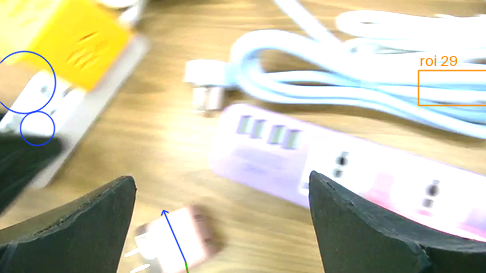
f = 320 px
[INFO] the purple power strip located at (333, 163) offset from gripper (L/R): 6.5 centimeters to the right.
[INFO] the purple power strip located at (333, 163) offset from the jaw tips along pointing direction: 2.8 centimeters.
